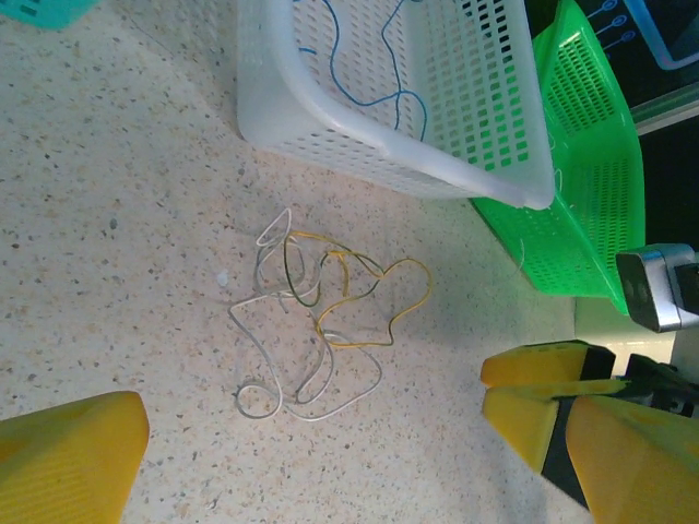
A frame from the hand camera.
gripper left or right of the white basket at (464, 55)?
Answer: left
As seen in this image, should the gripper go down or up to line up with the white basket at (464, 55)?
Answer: up
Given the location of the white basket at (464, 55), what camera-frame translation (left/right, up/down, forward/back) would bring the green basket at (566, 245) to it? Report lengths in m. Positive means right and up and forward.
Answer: [-0.103, +0.176, -0.018]
